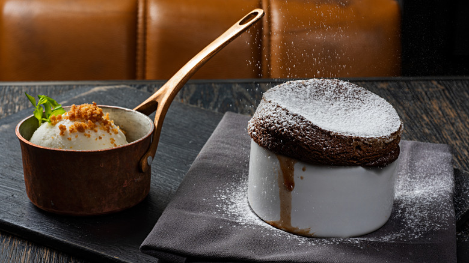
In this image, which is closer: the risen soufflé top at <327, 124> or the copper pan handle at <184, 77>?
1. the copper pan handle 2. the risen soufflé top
2
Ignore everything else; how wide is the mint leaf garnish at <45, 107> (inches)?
0.7 inches
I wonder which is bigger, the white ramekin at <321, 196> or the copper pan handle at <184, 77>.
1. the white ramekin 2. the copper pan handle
2
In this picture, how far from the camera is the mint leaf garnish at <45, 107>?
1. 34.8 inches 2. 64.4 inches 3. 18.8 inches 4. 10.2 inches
3
